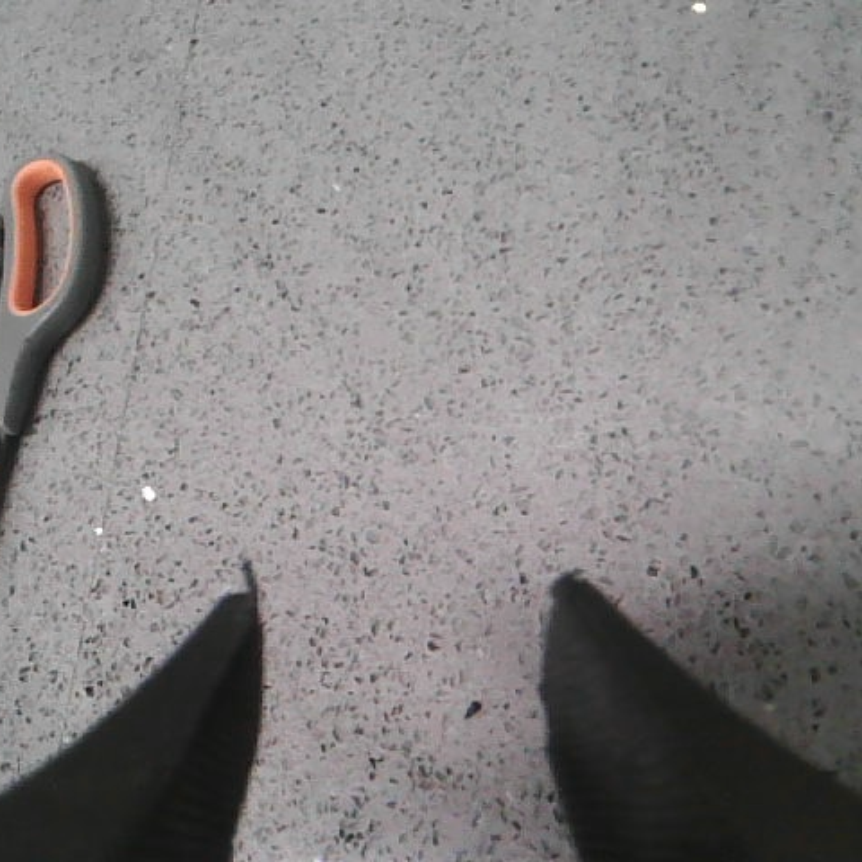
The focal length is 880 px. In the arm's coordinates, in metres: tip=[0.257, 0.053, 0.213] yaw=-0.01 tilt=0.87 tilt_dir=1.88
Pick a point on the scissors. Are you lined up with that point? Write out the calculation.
Scissors: at (2, 331)
Spot straight below the gripper: (568, 726)
Gap right in the image ≈ -0.167 m
Gap up in the image ≈ 0.131 m
Image right, in the arm's axes = (cos(yaw), sin(yaw)) = (cos(-0.01), sin(-0.01)) = (1.000, -0.010)
Image up, in the arm's axes = (-sin(yaw), cos(yaw)) = (0.010, 1.000)
Move = gap right × image right + gap up × image up = -0.167 × (1.000, -0.010) + 0.131 × (0.010, 1.000) = (-0.166, 0.133) m
Goal = tip + move = (0.257, 0.053) + (-0.166, 0.133) = (0.091, 0.186) m
Distance to move = √((-0.166)² + 0.133²) = 0.213 m
Lined up (within 0.02 m)? 0.213 ≥ 0.02, so no
